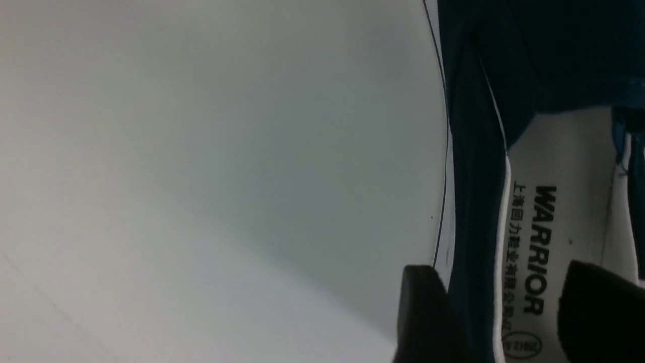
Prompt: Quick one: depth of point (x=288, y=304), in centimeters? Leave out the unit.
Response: 20.2

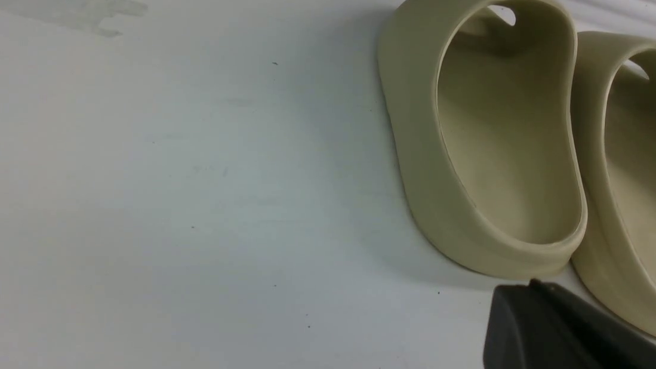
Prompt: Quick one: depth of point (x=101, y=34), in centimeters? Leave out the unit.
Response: 30.4

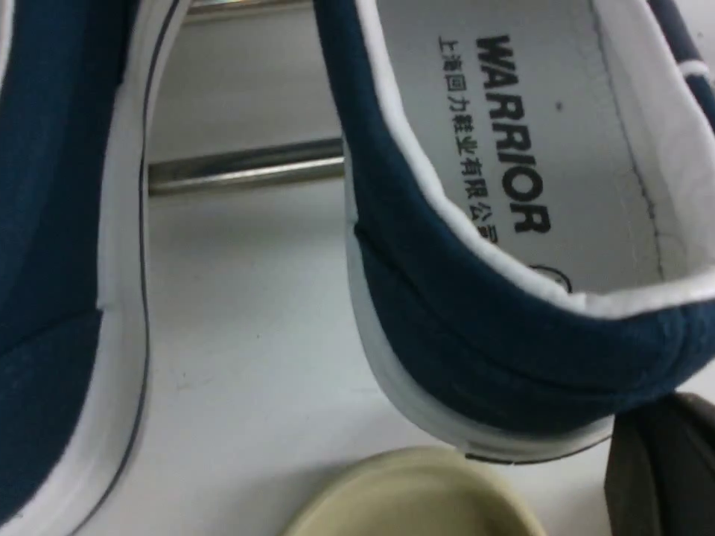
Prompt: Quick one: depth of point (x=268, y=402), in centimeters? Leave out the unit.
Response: 22.6

